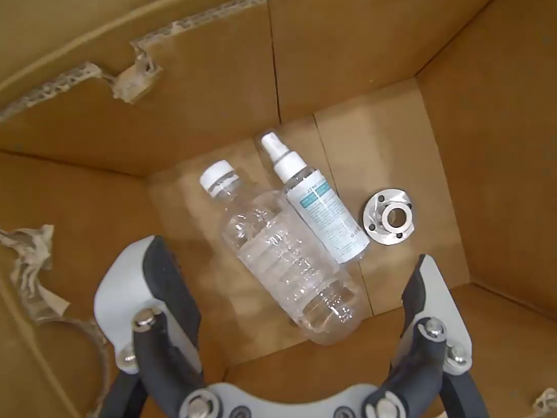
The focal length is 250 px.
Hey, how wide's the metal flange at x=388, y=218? Approximately 4.9 centimetres
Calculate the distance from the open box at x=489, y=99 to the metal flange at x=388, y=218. Approximately 12.1 centimetres
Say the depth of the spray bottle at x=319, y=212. Approximately 21.5 centimetres
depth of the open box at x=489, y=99 Approximately 16.7 centimetres
